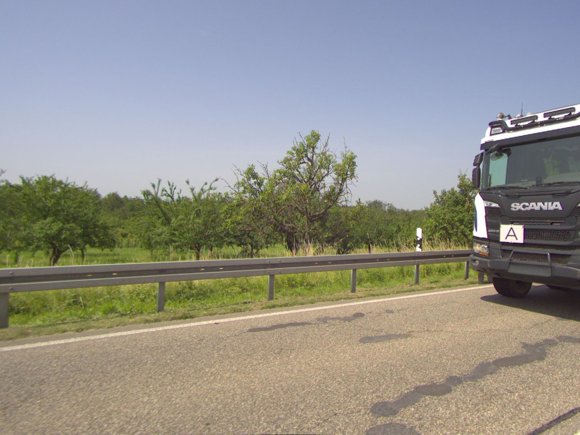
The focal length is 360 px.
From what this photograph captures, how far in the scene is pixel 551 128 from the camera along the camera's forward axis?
6.64 meters

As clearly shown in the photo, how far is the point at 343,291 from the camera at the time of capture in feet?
23.6

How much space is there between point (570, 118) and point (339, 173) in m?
6.90

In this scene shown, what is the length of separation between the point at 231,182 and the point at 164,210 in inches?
434

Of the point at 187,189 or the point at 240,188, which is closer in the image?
the point at 240,188

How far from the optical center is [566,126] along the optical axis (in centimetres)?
641

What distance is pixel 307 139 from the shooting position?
1314cm

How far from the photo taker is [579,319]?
5.44 metres

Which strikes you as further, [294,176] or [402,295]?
[294,176]

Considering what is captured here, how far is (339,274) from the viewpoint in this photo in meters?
9.81

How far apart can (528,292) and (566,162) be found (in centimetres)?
283

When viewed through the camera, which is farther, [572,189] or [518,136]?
[518,136]

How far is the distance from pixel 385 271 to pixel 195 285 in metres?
5.59

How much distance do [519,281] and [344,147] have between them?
6.95 meters

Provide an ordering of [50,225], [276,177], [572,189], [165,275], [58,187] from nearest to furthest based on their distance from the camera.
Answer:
1. [165,275]
2. [572,189]
3. [276,177]
4. [50,225]
5. [58,187]

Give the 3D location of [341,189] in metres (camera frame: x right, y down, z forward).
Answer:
(1.81, -0.94, 12.57)

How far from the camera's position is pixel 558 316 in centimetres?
562

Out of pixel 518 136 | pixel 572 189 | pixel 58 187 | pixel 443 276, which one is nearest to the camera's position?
pixel 572 189

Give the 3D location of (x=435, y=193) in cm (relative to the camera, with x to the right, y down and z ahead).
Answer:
(799, -130, 1959)

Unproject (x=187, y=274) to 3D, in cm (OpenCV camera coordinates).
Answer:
(-169, 90, 586)

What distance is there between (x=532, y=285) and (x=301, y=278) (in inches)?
192

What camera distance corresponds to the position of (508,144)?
7250 mm

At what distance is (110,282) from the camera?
208 inches
